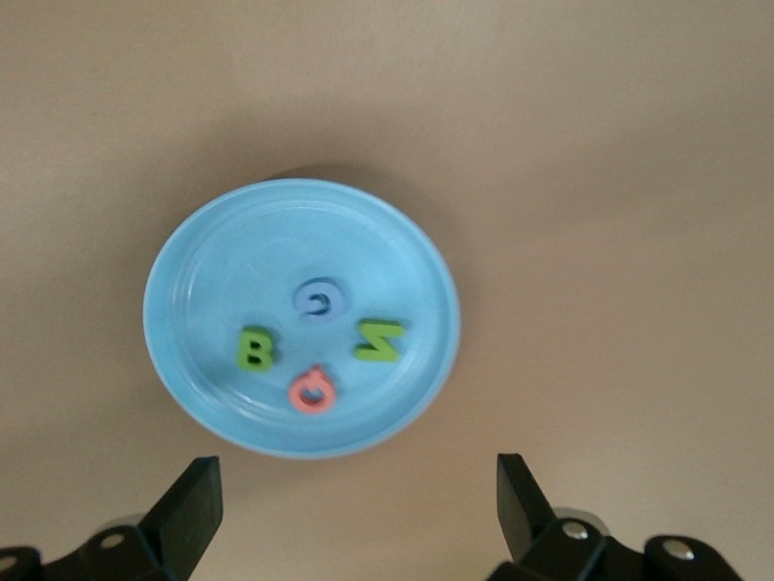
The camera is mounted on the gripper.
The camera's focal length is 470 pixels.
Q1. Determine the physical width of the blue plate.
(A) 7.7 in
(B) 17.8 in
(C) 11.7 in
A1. A

